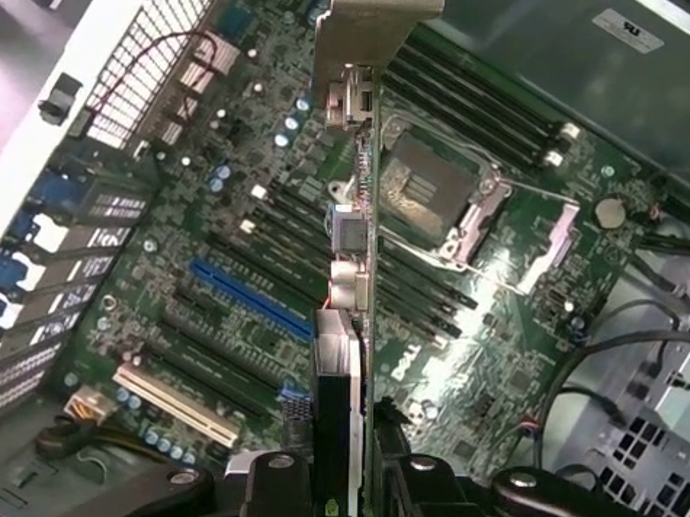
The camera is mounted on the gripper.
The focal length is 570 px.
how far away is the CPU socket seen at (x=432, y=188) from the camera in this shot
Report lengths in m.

around 0.37 m

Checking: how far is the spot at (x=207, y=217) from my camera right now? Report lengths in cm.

around 36 cm

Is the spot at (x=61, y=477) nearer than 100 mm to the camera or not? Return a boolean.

false

